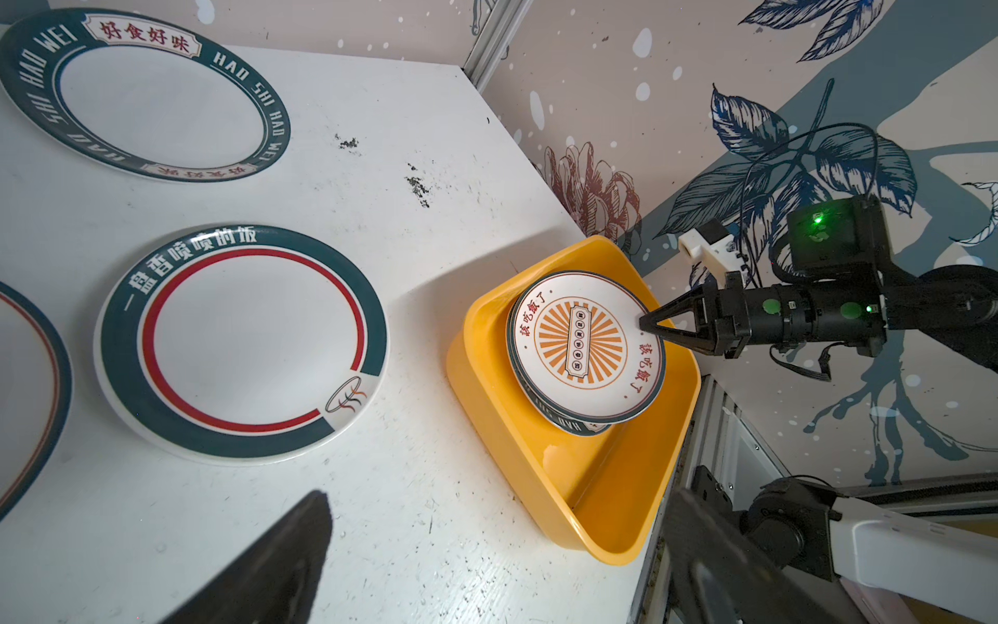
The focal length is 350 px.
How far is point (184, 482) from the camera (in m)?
0.217
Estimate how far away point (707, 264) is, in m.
0.419
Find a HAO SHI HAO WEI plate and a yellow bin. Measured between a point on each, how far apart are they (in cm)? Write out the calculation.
HAO SHI HAO WEI plate: pixel (240, 339), depth ≈ 26.8 cm
Yellow bin: pixel (587, 484), depth ≈ 38.8 cm
Offset across the image ≈ 33.7 cm
Depth offset = 38.8 − 26.8 = 12.0 cm
Straight-line distance = √(offset across the image² + depth offset²) = √(33.7² + 12.0²) = 35.8 cm
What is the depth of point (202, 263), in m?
0.267
